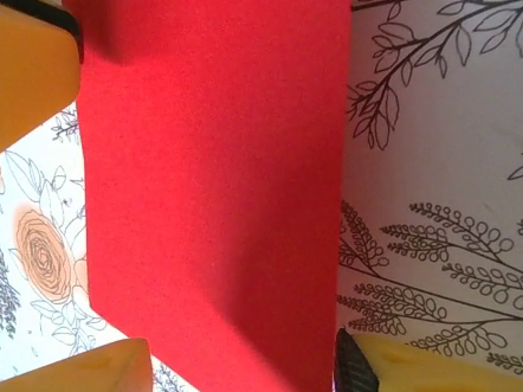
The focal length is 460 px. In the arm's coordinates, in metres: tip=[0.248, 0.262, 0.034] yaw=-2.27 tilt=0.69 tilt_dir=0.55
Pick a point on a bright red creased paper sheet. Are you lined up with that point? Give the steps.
Bright red creased paper sheet: at (210, 4)
Where the gripper would land, going straight down: (275, 334)
Gap right in the picture ≈ -0.015 m
Gap up in the picture ≈ 0.069 m
Picture right, in the arm's axes = (cos(yaw), sin(yaw)) = (cos(-2.27), sin(-2.27)) = (-0.644, -0.765)
Picture up, in the arm's axes = (-sin(yaw), cos(yaw)) = (0.765, -0.644)
Move = gap right * picture right + gap up * picture up = -0.015 * (-0.644, -0.765) + 0.069 * (0.765, -0.644) = (0.062, -0.033) m
New position = tip + move = (0.248, 0.262) + (0.062, -0.033) = (0.310, 0.229) m
Distance to move = sqrt(0.062^2 + (-0.033)^2) = 0.070 m
Lined up (within 0.02 m)? 0.070 >= 0.02, so no
